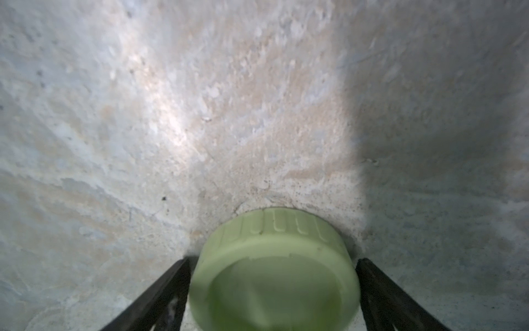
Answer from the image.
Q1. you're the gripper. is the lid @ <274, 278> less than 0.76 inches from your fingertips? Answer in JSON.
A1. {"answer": true}

